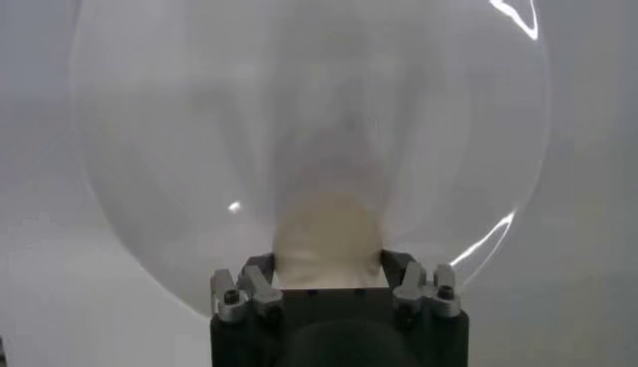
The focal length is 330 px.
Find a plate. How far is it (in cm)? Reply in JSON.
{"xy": [180, 151], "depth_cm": 22.2}
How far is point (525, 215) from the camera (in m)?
0.268
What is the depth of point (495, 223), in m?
0.262
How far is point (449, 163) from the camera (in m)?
0.252
